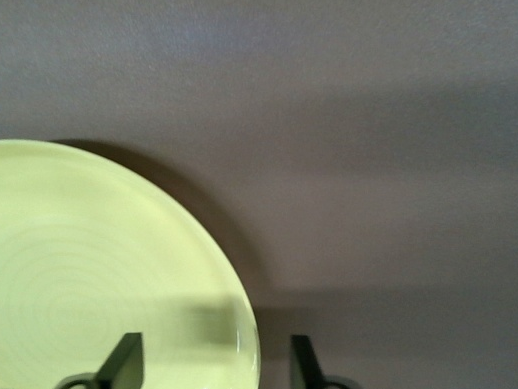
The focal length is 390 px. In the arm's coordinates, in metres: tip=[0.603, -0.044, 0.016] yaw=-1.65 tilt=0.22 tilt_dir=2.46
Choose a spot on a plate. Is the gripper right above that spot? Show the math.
Plate: at (72, 292)
Spot straight below the gripper: (221, 343)
Gap right in the image ≈ -0.069 m
Gap up in the image ≈ 0.021 m
Image right, in the arm's axes = (cos(yaw), sin(yaw)) = (cos(-1.65), sin(-1.65)) = (-0.079, -0.997)
Image up, in the arm's axes = (-sin(yaw), cos(yaw)) = (0.997, -0.079)
Move = gap right × image right + gap up × image up = -0.069 × (-0.079, -0.997) + 0.021 × (0.997, -0.079) = (0.026, 0.067) m
Goal = tip + move = (0.603, -0.044) + (0.026, 0.067) = (0.629, 0.023) m
Length of the move = √(0.026² + 0.067²) = 0.072 m
Lined up (within 0.02 m)? 0.072 ≥ 0.02, so no
